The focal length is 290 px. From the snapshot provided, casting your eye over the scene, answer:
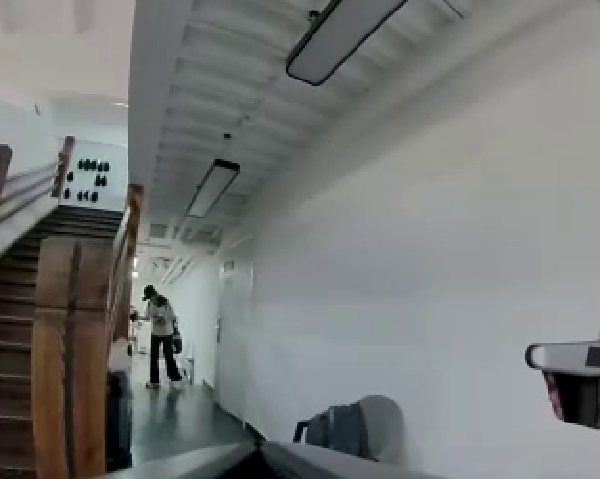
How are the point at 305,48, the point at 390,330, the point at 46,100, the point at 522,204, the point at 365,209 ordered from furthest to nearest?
the point at 46,100 → the point at 365,209 → the point at 390,330 → the point at 305,48 → the point at 522,204

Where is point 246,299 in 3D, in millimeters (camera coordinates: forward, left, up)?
(2965, 565, -630)

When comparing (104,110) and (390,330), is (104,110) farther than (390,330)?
Yes

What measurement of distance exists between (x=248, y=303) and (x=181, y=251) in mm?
1762

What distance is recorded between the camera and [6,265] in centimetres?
188.7

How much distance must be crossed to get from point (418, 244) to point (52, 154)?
4952 mm

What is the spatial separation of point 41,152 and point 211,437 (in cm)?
421.8

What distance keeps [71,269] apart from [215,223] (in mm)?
3339

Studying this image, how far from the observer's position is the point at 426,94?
1.456 m

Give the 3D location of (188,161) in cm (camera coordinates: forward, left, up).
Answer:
(266.8, 103.5, 77.1)

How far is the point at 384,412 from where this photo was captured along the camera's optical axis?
1.198m

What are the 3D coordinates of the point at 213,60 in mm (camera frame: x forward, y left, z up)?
(1597, 472, 1078)

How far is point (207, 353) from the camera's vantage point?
12.971 ft

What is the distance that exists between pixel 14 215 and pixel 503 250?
13.341 ft

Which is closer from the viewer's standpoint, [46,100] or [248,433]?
[248,433]

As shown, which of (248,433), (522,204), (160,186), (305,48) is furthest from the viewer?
(160,186)

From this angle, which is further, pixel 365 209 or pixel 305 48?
pixel 365 209

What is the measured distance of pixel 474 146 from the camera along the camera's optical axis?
3.898 ft

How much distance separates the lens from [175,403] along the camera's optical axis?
302.2cm

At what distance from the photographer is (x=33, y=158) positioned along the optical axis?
9.238 feet

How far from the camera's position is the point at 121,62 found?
3.596 metres

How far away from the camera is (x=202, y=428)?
7.791ft

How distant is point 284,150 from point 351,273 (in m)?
1.377
